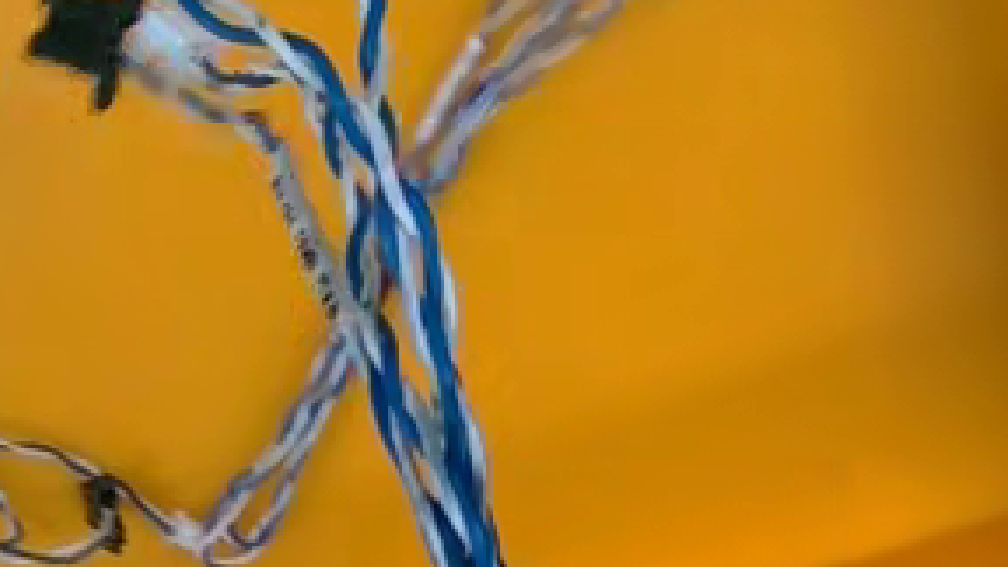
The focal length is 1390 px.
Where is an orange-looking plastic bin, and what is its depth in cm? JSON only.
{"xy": [981, 379], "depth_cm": 27.0}
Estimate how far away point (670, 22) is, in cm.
24.4
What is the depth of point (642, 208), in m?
0.253
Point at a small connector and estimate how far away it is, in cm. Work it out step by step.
Pixel: (78, 29)
Edge pixels: (44, 22), (125, 45)
Span in pixels = √((125 − 44)² + (45 − 22)²) = 84 px
Real span ≈ 1.4 cm
Depth = focal length × real span ÷ span in pixels = 1390 × 1.4 ÷ 84 = 23.2 cm
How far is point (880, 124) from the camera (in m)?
0.253
